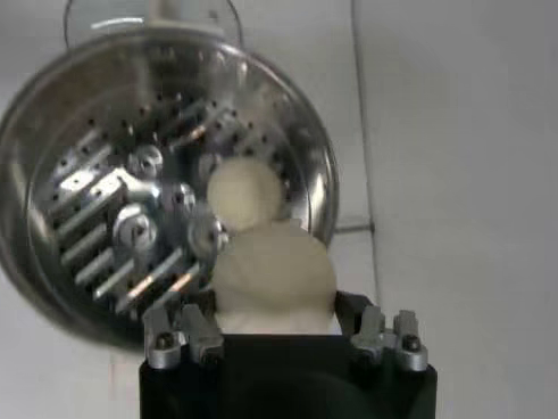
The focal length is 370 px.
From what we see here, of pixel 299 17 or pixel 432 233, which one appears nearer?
pixel 432 233

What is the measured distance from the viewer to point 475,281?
59.7 cm

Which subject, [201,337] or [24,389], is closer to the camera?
[201,337]

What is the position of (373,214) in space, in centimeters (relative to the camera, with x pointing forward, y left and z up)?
(59.4, -14.7, -0.8)

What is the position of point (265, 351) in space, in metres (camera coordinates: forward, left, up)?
(0.156, 0.006, -0.059)

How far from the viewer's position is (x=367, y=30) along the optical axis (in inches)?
28.11

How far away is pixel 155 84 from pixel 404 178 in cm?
41.2

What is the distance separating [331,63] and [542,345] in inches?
22.34

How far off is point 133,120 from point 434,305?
49.1 cm

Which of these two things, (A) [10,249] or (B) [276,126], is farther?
(B) [276,126]

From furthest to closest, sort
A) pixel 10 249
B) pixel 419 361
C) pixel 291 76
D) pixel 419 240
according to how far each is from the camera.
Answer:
pixel 291 76
pixel 419 240
pixel 10 249
pixel 419 361

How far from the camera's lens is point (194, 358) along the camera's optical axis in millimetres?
146

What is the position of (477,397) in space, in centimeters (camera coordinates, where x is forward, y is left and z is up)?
(54.0, -28.2, -26.7)

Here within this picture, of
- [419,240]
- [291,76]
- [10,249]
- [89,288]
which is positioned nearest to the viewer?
[10,249]

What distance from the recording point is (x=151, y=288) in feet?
1.161

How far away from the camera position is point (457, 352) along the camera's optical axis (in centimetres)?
55.5

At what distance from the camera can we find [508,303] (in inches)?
23.46

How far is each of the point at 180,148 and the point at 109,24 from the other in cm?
34.8

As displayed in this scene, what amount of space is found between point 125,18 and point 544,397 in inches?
34.10

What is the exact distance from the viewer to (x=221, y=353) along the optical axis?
148mm

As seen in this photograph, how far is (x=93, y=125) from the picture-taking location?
387 mm

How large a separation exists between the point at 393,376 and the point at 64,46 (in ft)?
2.135

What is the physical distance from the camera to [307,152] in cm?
37.0
